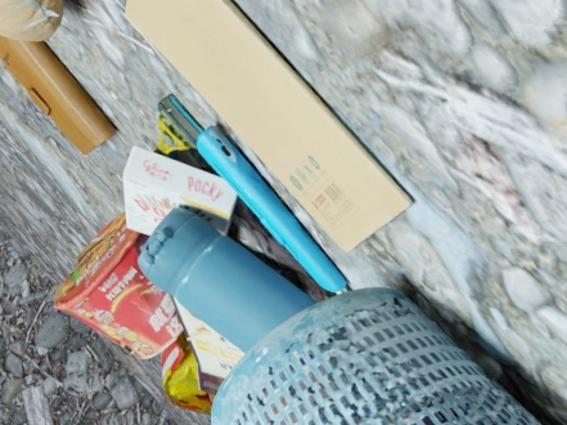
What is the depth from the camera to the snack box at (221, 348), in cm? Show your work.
Opposite edges: (165, 389), (285, 275)
True size across the line of sight: about 13.7 cm
Size in the image = sqrt((285 - 165)^2 + (389 - 275)^2) = 166 px
Focal length: about 1180 px
Distance = focal length * true size / size in the image = 1180 * 13.7 / 166 = 97.4 cm
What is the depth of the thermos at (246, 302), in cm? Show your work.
Opposite edges: (161, 220), (299, 325)
True size across the line of sight: about 12.7 cm
Size in the image = sqrt((299 - 161)^2 + (325 - 220)^2) = 173 px
Distance = focal length * true size / size in the image = 1180 * 12.7 / 173 = 86.6 cm
